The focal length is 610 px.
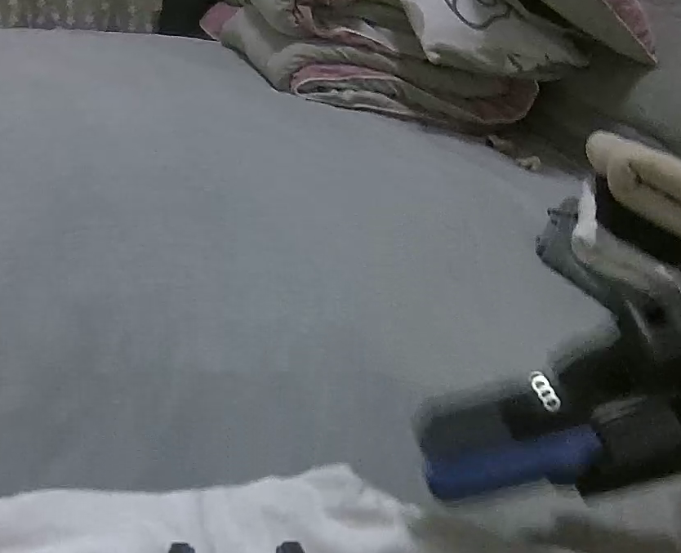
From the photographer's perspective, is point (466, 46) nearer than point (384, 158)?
No

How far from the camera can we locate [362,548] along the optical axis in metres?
0.18

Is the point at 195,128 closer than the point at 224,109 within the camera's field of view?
Yes

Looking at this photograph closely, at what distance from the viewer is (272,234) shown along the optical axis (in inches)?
15.75

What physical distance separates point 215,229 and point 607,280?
353 mm

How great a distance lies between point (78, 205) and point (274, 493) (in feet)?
0.83

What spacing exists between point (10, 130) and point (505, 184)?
587mm

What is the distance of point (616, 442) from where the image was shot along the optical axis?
18.9 centimetres

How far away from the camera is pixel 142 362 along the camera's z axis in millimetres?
238

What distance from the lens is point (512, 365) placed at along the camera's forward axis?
341 millimetres

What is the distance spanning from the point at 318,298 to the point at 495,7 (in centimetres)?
79.6

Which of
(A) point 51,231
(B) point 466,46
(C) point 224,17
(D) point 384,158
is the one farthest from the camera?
(C) point 224,17

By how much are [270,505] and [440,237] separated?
35.1 cm

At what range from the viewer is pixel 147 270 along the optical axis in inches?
12.17

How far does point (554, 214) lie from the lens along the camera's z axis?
1.926 feet

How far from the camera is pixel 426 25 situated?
0.88 m

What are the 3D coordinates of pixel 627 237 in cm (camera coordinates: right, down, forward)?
(25.7, -4.6, 50.1)

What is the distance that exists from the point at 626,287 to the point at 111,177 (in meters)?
0.44

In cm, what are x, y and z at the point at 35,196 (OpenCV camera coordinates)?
(-19.4, -6.0, 36.0)

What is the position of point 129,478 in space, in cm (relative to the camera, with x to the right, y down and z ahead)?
(-6.9, 6.5, 18.2)

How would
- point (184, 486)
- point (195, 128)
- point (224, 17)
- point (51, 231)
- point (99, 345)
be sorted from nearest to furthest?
point (184, 486), point (99, 345), point (51, 231), point (195, 128), point (224, 17)

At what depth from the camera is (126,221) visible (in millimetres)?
356

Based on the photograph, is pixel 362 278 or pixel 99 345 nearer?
pixel 99 345
